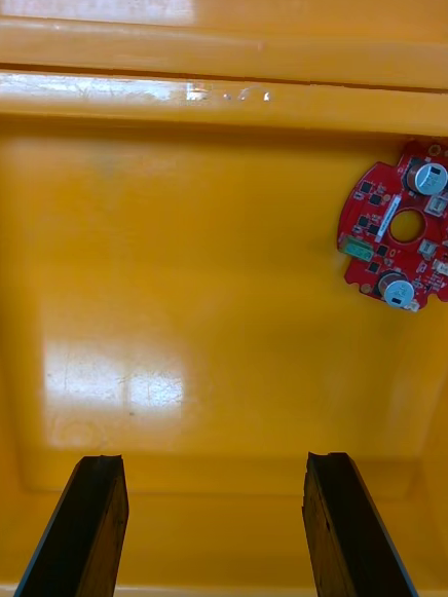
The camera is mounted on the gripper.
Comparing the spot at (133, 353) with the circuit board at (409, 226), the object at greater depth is the spot at (133, 353).
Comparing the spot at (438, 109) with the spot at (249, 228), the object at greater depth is the spot at (249, 228).
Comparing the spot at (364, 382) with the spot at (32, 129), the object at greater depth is the spot at (364, 382).
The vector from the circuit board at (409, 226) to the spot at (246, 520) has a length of 239 millimeters.
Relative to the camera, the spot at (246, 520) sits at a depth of 309 millimeters.
